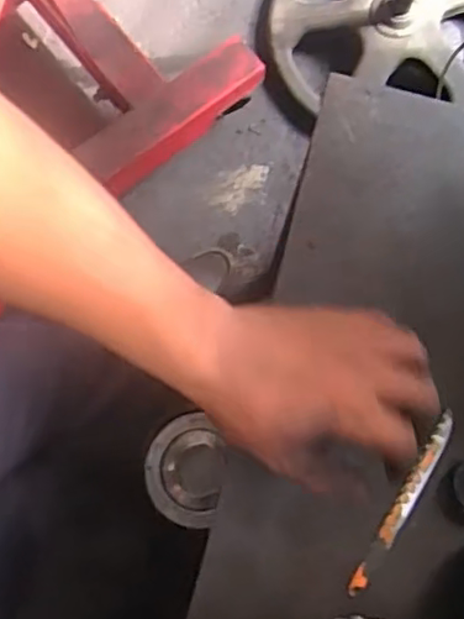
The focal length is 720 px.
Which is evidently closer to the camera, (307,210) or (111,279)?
(111,279)

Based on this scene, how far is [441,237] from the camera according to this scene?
0.596 meters

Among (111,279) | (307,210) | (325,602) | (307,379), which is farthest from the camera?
(307,210)

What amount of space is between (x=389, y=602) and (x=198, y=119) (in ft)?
3.006

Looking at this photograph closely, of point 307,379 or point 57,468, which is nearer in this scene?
point 307,379

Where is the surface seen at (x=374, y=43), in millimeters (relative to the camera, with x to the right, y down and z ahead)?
(286, -532, 1407)

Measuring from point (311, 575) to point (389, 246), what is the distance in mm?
265

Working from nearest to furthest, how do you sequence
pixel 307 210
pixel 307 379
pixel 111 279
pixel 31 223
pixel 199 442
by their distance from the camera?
pixel 31 223 < pixel 111 279 < pixel 307 379 < pixel 307 210 < pixel 199 442

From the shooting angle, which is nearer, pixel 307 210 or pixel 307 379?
pixel 307 379

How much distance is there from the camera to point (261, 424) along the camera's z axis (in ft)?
1.407

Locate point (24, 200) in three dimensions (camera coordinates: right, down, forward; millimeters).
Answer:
(-98, -51, 335)

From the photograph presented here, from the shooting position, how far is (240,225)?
1421 mm

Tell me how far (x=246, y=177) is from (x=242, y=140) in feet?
0.270

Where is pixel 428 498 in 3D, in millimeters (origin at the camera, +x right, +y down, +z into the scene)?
(149, 143, 556)

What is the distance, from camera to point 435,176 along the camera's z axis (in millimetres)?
600

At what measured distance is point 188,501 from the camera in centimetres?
116.6

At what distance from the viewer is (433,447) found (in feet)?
1.837

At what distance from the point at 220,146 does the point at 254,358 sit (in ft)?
3.645

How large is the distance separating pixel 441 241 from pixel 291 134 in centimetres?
90.1

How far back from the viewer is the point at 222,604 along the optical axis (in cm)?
54.6

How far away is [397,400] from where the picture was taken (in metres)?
0.442

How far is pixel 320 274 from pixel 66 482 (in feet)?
3.000

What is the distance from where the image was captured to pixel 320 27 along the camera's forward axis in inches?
55.99
